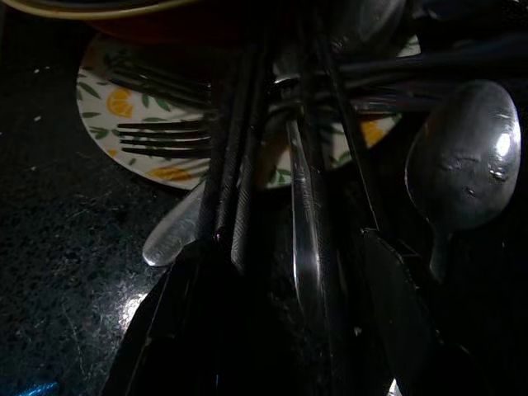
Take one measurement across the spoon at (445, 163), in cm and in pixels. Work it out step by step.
Physical span ≈ 4.1 cm
Opposite edges: (415, 138), (501, 210)
Apparent span = sqrt((501 - 415)^2 + (210 - 138)^2) = 112 px
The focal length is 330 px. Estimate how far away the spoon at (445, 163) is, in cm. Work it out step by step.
Depth = focal length * physical span / apparent span = 330 * 4.1 / 112 = 12.1 cm
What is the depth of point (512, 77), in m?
0.15
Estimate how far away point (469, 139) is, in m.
0.13
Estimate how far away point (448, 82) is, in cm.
15.1
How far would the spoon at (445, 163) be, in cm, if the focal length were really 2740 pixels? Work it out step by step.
Depth = focal length * physical span / apparent span = 2740 * 4.1 / 112 = 100.3 cm
